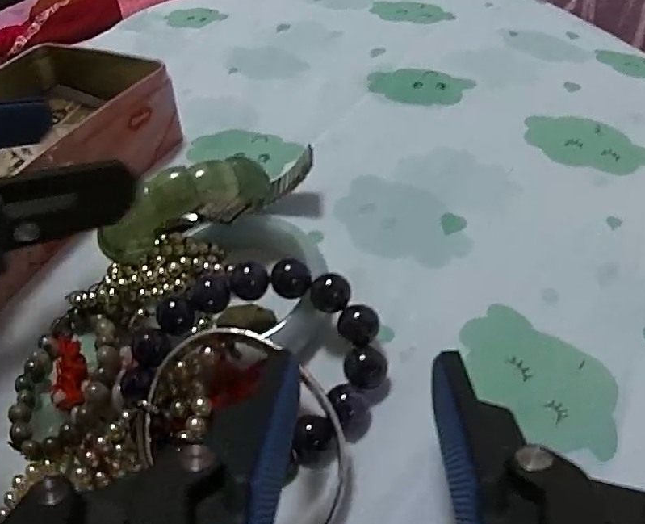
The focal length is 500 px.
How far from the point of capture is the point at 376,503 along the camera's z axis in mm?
132

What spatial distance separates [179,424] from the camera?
0.146 meters

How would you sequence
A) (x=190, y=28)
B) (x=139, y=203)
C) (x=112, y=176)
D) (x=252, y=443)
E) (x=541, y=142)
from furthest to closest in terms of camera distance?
(x=190, y=28)
(x=541, y=142)
(x=139, y=203)
(x=112, y=176)
(x=252, y=443)

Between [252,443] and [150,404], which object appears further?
[150,404]

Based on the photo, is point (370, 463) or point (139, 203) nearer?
point (370, 463)

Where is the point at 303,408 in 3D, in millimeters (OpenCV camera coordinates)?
(-7, 48, 157)

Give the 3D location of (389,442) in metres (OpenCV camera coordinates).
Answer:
(0.020, 0.056, 0.146)

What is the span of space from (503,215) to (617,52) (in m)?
0.217

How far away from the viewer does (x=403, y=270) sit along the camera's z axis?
194mm

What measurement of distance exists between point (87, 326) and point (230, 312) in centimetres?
6.3

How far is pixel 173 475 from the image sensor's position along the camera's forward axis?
7.6 cm

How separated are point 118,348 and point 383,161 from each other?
0.152 meters

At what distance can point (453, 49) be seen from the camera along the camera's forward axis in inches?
12.40

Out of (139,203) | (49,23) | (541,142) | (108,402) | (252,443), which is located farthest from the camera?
(49,23)

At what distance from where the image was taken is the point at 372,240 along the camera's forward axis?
20.8 cm

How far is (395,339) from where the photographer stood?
0.173 m

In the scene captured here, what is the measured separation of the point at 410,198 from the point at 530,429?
11.9 centimetres

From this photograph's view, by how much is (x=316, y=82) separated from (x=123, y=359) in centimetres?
21.4

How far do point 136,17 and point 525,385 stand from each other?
0.461 m

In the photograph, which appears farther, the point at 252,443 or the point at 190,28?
the point at 190,28

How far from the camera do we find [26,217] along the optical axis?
0.101 m

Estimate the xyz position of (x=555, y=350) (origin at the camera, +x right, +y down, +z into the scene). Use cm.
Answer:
(8.1, 3.2, 15.8)

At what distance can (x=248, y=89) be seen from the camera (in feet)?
1.016
